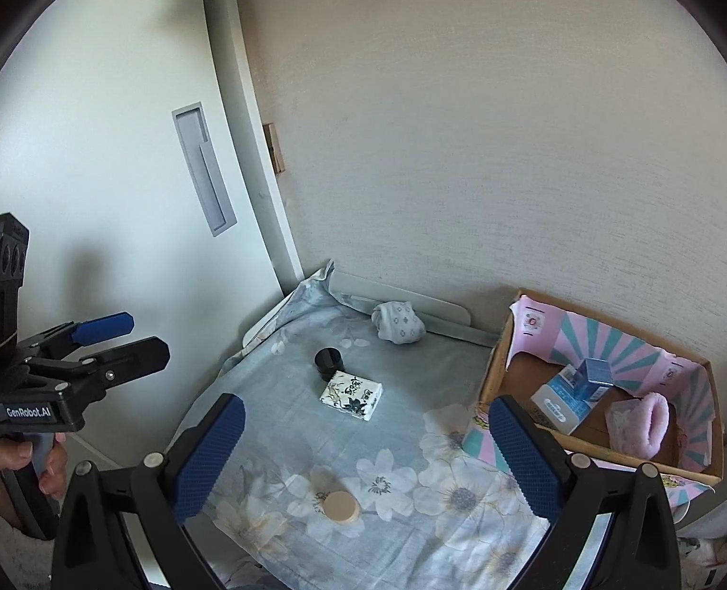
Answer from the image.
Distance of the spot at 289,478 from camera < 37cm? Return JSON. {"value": true}
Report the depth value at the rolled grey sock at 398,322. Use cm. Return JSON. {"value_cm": 37.0}
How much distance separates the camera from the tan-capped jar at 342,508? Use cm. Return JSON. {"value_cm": 20.4}
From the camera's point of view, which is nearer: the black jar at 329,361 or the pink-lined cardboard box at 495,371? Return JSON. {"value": "pink-lined cardboard box"}
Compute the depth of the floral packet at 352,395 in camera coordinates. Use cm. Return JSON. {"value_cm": 30.8}
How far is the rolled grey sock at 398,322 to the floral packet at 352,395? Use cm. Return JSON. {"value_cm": 11.4}
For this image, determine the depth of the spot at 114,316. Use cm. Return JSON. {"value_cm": 18.2}
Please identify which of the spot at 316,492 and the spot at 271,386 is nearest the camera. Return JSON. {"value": "spot at 316,492"}
